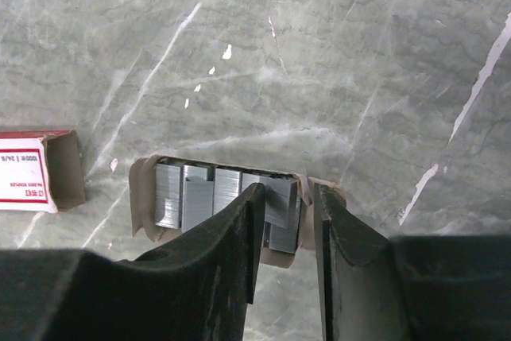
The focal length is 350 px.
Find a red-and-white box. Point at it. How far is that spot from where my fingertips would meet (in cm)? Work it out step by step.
Where the fingertips would meet: pixel (288, 192), depth ≈ 14.9 cm
Red-and-white box: pixel (34, 182), depth ≈ 16.4 cm
Forward = object depth - fingertip depth = 16.4 - 14.9 = 1.5 cm
Right of the fingertips ≈ -12.3 cm
Down from the fingertips ≈ -0.2 cm
Distance = √(forward² + right² + down²) = √(1.5² + (-12.3)² + (-0.2)²) = 12.4 cm
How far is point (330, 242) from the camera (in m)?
0.085
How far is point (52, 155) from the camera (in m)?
0.161
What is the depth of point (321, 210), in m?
0.110
